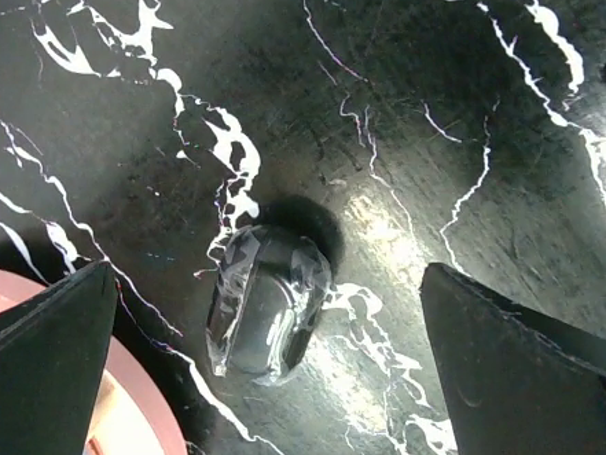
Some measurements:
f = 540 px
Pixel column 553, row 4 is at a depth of 14 centimeters.
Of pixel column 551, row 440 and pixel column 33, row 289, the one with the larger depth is pixel column 33, row 289.
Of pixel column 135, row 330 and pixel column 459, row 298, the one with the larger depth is pixel column 135, row 330.
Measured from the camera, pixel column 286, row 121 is 18 centimeters away.
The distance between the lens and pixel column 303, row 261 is 18 centimeters.
